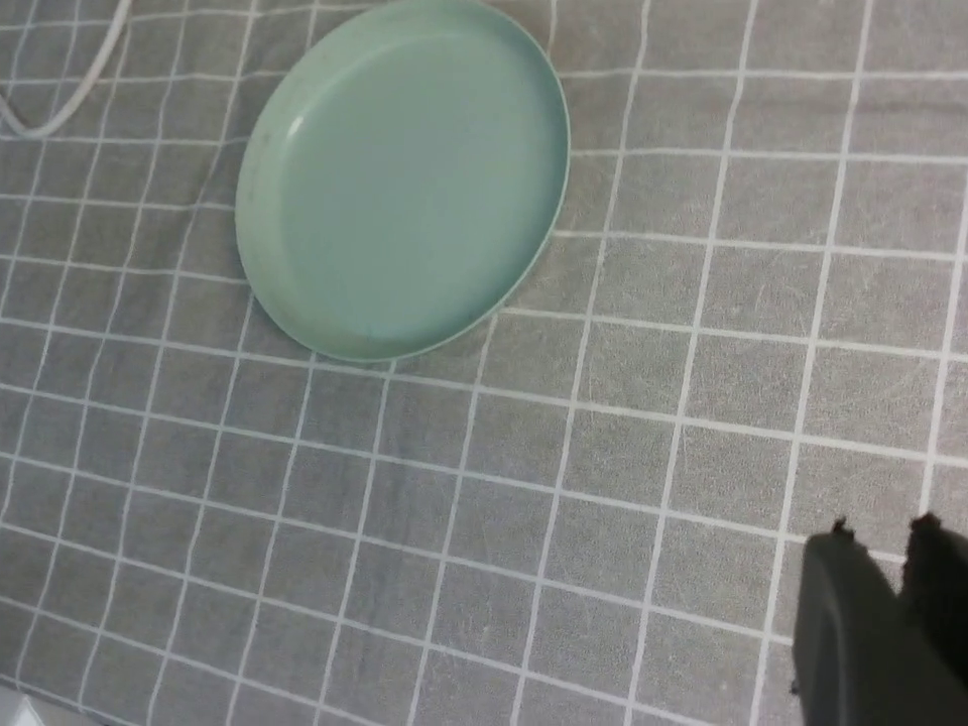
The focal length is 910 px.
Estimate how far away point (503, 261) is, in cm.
44.1
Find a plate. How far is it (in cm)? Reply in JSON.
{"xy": [400, 185], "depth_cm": 47.3}
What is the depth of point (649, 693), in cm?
37.7
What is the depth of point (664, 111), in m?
0.424
